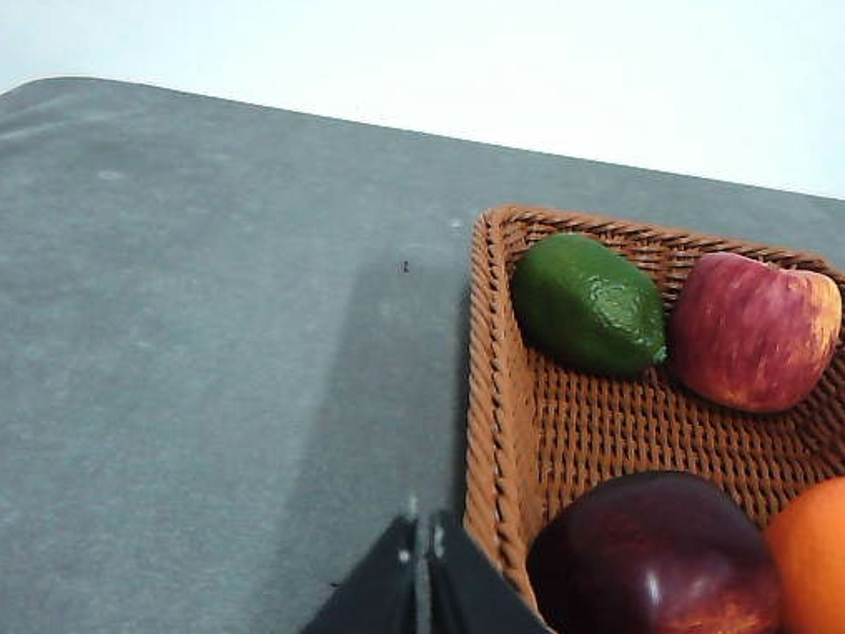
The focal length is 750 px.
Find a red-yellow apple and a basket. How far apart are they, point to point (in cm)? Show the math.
Red-yellow apple: at (754, 325), depth ≈ 32.7 cm
Basket: at (554, 430), depth ≈ 33.5 cm
Gap across the image ≈ 9.6 cm
Depth gap = 33.5 − 32.7 = 0.8 cm
Straight-line distance = √(gap across the image² + depth gap²) = √(9.6² + 0.8²) = 9.6 cm
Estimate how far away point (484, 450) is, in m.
0.230
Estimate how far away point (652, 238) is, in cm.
40.7
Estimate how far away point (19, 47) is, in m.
0.691
